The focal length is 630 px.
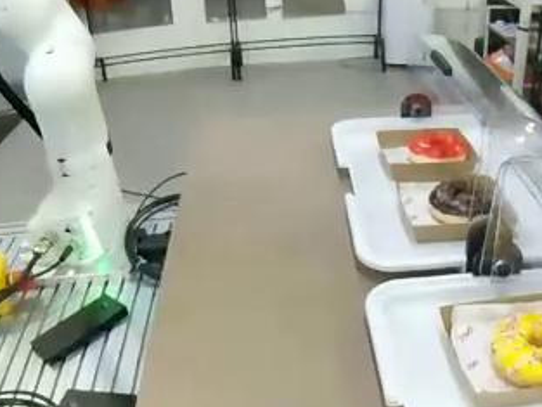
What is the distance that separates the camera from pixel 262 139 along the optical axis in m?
1.127

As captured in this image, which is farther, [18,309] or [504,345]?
[18,309]

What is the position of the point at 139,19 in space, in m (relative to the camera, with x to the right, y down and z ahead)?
(-0.916, -1.255, 4.124)

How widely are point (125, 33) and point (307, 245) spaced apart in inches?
147.19

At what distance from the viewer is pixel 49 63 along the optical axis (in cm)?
90.0

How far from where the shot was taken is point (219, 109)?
3.591 metres

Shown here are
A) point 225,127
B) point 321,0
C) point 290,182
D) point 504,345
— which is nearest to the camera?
point 504,345

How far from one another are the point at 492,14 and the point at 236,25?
65.97 inches

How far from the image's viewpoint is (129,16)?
4.114 meters

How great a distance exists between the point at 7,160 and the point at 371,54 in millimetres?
2433

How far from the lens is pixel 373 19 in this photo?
4.063 meters

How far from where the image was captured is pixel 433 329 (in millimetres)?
631

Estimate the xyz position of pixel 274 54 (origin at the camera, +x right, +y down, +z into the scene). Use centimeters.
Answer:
(0.7, -101.4, 420.7)

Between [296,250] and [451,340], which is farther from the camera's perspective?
[296,250]

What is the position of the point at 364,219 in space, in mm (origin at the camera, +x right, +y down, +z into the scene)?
(126, 21, 840)

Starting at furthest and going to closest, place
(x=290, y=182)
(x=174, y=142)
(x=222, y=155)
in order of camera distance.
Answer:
(x=174, y=142), (x=222, y=155), (x=290, y=182)

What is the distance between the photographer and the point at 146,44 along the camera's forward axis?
4214 mm

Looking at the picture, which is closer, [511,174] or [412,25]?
[511,174]

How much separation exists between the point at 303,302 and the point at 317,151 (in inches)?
16.11

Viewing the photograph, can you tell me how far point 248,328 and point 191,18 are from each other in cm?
374.6

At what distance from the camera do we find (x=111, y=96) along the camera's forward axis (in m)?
4.060

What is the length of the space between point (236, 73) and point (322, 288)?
11.697 feet

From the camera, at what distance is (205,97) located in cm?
378.7
